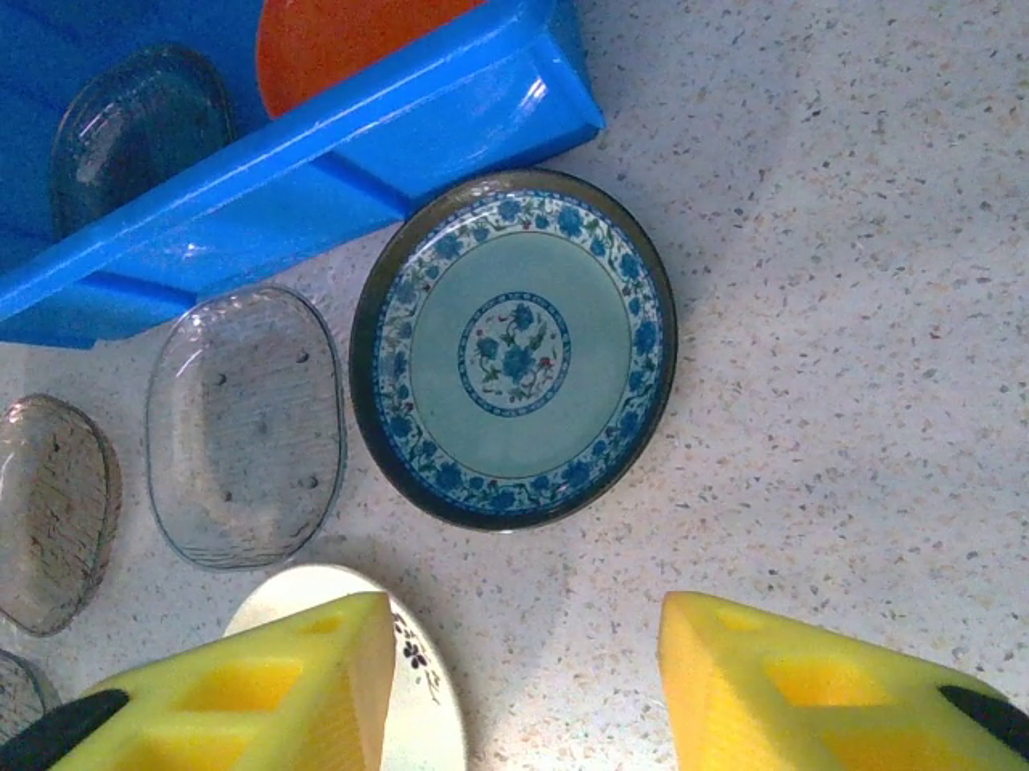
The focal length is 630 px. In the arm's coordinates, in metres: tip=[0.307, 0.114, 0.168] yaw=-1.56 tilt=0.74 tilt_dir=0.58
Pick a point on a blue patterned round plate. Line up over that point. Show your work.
Blue patterned round plate: at (512, 344)
Spot straight below the gripper: (710, 539)
Gap right in the image ≈ -0.078 m
Gap up in the image ≈ 0.081 m
Image right, in the arm's axes = (cos(yaw), sin(yaw)) = (cos(-1.56), sin(-1.56)) = (0.011, -1.000)
Image up, in the arm's axes = (-sin(yaw), cos(yaw)) = (1.000, 0.011)
Move = gap right * image right + gap up * image up = -0.078 * (0.011, -1.000) + 0.081 * (1.000, 0.011) = (0.080, 0.079) m
New position = tip + move = (0.307, 0.114) + (0.080, 0.079) = (0.387, 0.193) m
Distance to move = sqrt(0.080^2 + 0.079^2) = 0.112 m
Lined up before the move (within 0.02 m)? 0.112 >= 0.02, so no
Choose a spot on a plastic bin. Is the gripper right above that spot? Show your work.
Plastic bin: at (484, 95)
Spot straight below the gripper: (710, 539)
Gap right in the image ≈ -0.056 m
Gap up in the image ≈ 0.154 m
Image right, in the arm's axes = (cos(yaw), sin(yaw)) = (cos(-1.56), sin(-1.56)) = (0.011, -1.000)
Image up, in the arm's axes = (-sin(yaw), cos(yaw)) = (1.000, 0.011)
Move = gap right * image right + gap up * image up = -0.056 * (0.011, -1.000) + 0.154 * (1.000, 0.011) = (0.153, 0.058) m
New position = tip + move = (0.307, 0.114) + (0.153, 0.058) = (0.460, 0.172) m
Distance to move = sqrt(0.153^2 + 0.058^2) = 0.164 m
Lined up (within 0.02 m)? 0.164 >= 0.02, so no
